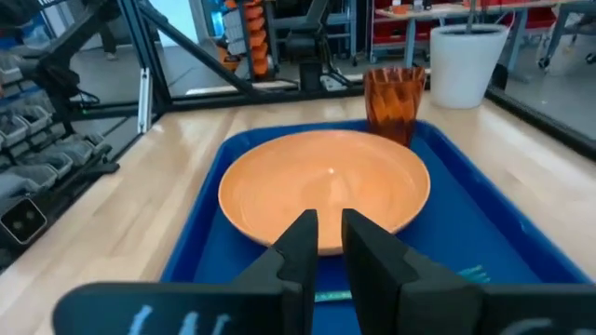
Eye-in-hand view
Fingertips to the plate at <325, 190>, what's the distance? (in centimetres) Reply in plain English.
The gap from the gripper tips to the plate at <325, 190> is around 28.0 centimetres.
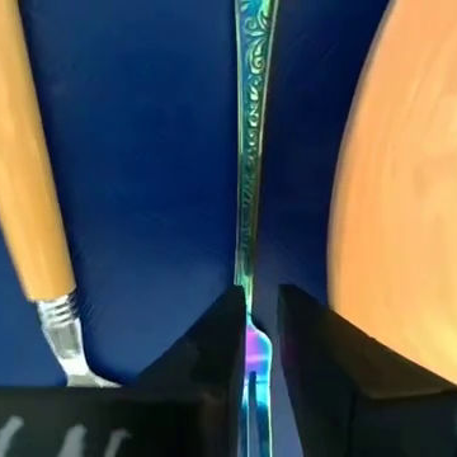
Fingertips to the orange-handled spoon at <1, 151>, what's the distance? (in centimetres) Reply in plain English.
The gap from the gripper tips to the orange-handled spoon at <1, 151> is around 7.2 centimetres.
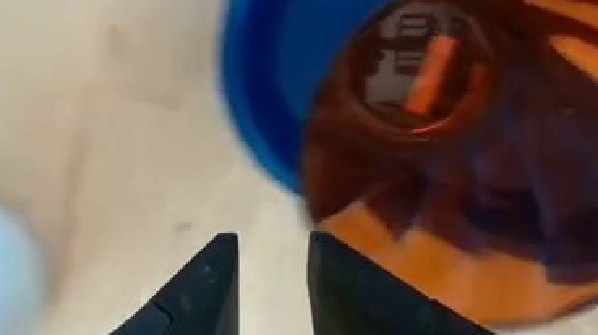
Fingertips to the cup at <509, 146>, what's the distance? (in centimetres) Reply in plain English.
The gap from the gripper tips to the cup at <509, 146> is around 5.7 centimetres.
